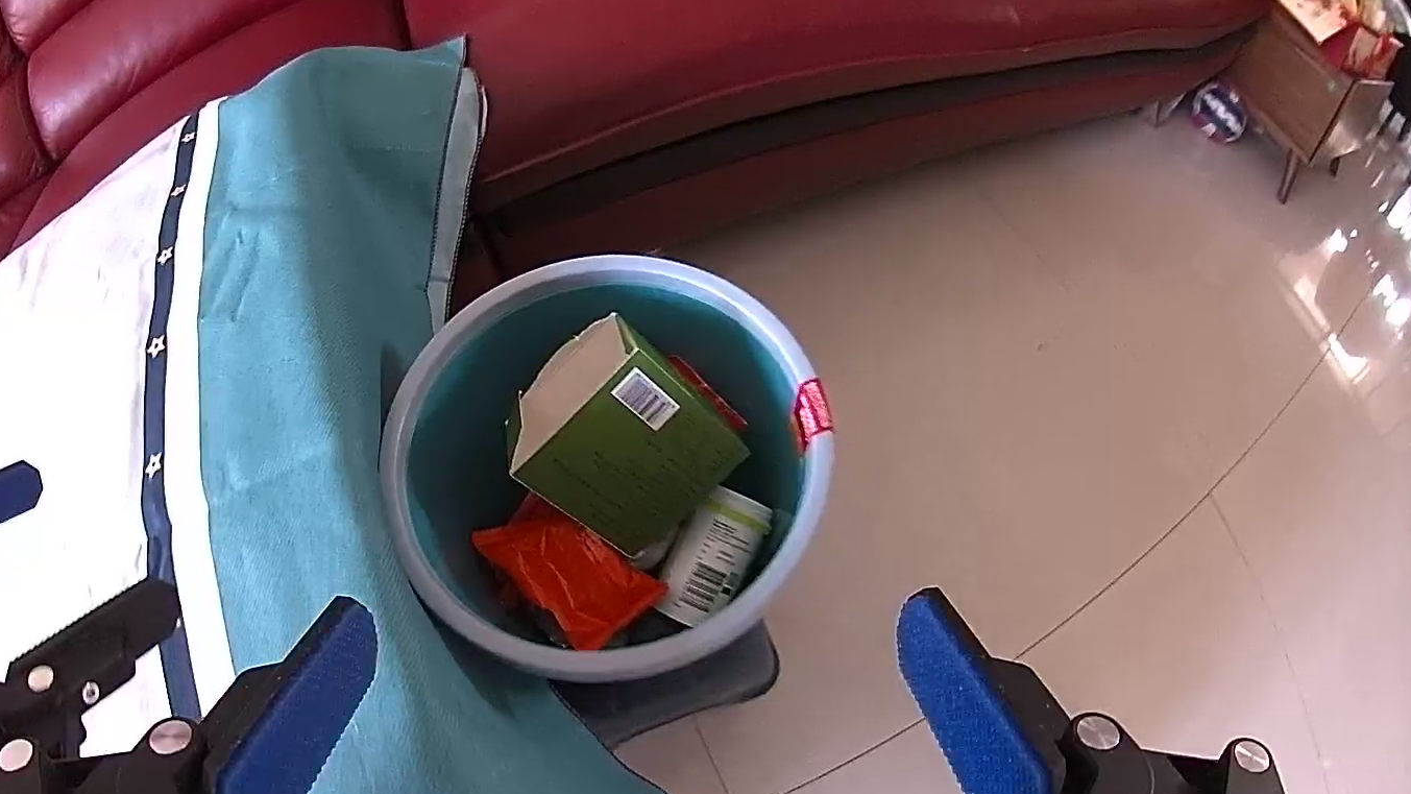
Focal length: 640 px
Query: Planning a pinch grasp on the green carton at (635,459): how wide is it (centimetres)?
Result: Somewhere near 11.9cm.
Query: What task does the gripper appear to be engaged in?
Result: It appears to be putting rubbish into a bin or taking items out of it.
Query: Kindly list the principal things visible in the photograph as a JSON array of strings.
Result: ["round bin", "green box", "white container with a barcode", "orange-red packet", "red sofa", "teal and white fabric", "tiled floor", "wooden furniture", "gripper fingers"]
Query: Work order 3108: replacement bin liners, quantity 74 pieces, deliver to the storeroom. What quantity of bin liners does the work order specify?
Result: 74 pieces
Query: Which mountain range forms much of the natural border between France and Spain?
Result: The Pyrenees form much of the natural border between France and Spain.
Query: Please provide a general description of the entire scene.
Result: The view shows an indoor room with a shiny tiled floor and red upholstered seating, part of which is beside a teal, white and navy fabric. In the middle stands a round container with several discarded-looking items inside, and gripper fingers with blue pads appear along the lower edge.
